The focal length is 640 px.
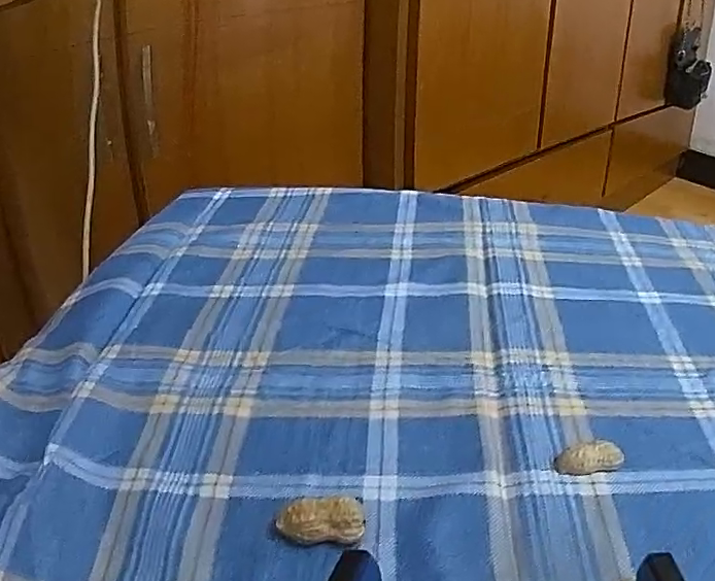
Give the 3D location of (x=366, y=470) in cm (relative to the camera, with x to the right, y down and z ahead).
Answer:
(0.2, 7.1, 24.7)

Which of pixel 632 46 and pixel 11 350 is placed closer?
pixel 11 350

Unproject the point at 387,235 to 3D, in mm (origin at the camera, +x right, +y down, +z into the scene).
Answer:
(20, -38, 433)

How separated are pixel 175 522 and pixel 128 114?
70.7 centimetres

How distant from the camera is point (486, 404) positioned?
0.277m

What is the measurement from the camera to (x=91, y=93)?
788 mm

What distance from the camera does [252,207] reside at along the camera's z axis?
490mm

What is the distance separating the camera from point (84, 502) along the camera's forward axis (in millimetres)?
237

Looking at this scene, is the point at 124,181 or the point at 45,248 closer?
the point at 124,181

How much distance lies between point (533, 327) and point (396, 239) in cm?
13.1

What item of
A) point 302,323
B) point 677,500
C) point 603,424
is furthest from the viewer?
point 302,323

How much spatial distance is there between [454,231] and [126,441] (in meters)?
0.261

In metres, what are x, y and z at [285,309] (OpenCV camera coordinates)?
(-0.040, 0.010, 0.357)

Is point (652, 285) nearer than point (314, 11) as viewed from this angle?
Yes

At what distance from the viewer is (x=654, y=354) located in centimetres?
30.4

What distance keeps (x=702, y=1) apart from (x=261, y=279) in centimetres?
187.8

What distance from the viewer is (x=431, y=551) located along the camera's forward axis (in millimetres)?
209

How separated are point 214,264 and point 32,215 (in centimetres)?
73.5

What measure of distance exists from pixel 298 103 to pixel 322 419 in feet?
2.253

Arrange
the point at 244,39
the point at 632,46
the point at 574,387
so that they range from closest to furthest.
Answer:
the point at 574,387 → the point at 244,39 → the point at 632,46

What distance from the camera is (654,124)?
1.727 metres

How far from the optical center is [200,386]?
0.300 meters

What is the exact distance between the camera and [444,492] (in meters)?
0.232
